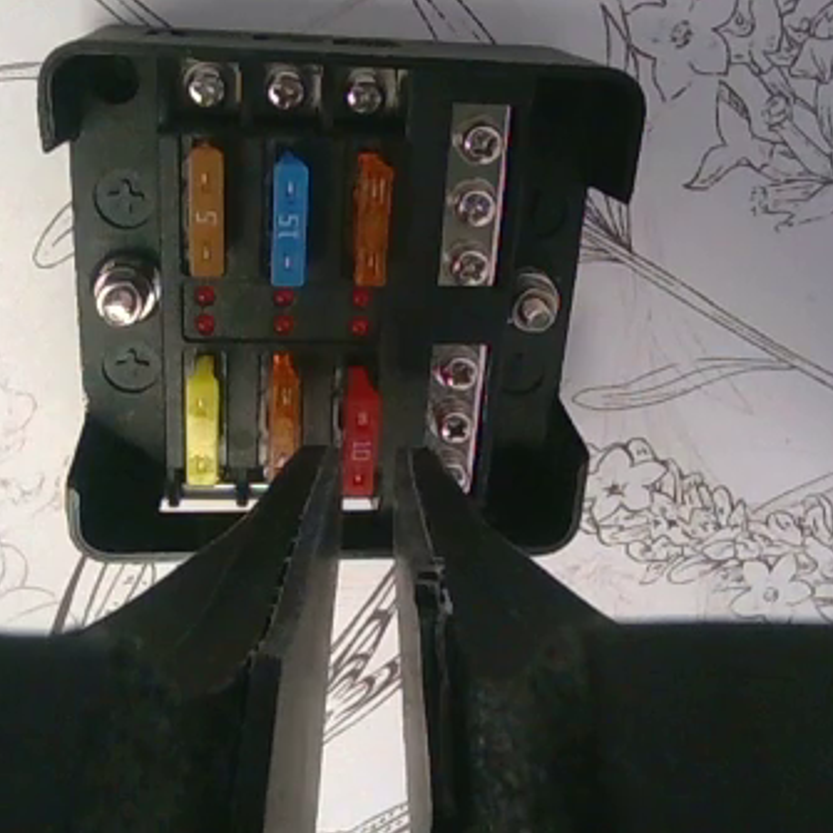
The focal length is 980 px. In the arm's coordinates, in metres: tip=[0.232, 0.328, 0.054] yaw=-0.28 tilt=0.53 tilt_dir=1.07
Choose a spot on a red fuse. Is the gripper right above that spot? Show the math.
Red fuse: at (359, 446)
Spot straight below the gripper: (335, 425)
Error right in the image: about 0.003 m
Error up in the image: about -0.004 m
Image right, in the arm's axes = (cos(yaw), sin(yaw)) = (cos(-0.28), sin(-0.28)) = (0.961, -0.276)
Image up, in the arm's axes = (-sin(yaw), cos(yaw)) = (0.276, 0.961)
Move = error right * image right + error up * image up = 0.003 * (0.961, -0.276) + (-0.004) * (0.276, 0.961) = (0.002, -0.005) m
Goal = tip + move = (0.232, 0.328) + (0.002, -0.005) = (0.234, 0.323) m
Distance to move = sqrt(0.002^2 + (-0.005)^2) = 0.005 m
Lined up (within 0.02 m)? 0.005 < 0.02, so yes
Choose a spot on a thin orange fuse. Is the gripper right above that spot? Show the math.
Thin orange fuse: at (376, 177)
Spot straight below the gripper: (335, 425)
Error right in the image: about 0.007 m
Error up in the image: about 0.041 m
Image right, in the arm's axes = (cos(yaw), sin(yaw)) = (cos(-0.28), sin(-0.28)) = (0.961, -0.276)
Image up, in the arm's axes = (-sin(yaw), cos(yaw)) = (0.276, 0.961)
Move = error right * image right + error up * image up = 0.007 * (0.961, -0.276) + 0.041 * (0.276, 0.961) = (0.018, 0.037) m
Goal = tip + move = (0.232, 0.328) + (0.018, 0.037) = (0.250, 0.365) m
Distance to move = sqrt(0.018^2 + 0.037^2) = 0.041 m
Lined up (within 0.02 m)? 0.041 >= 0.02, so no
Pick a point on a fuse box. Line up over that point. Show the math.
Fuse box: at (331, 227)
Spot straight below the gripper: (335, 425)
Error right in the image: about 0.000 m
Error up in the image: about 0.033 m
Image right, in the arm's axes = (cos(yaw), sin(yaw)) = (cos(-0.28), sin(-0.28)) = (0.961, -0.276)
Image up, in the arm's axes = (-sin(yaw), cos(yaw)) = (0.276, 0.961)
Move = error right * image right + error up * image up = 0.000 * (0.961, -0.276) + 0.033 * (0.276, 0.961) = (0.009, 0.032) m
Goal = tip + move = (0.232, 0.328) + (0.009, 0.032) = (0.241, 0.360) m
Distance to move = sqrt(0.009^2 + 0.032^2) = 0.033 m
Already lined up (within 0.02 m)? 0.033 >= 0.02, so no
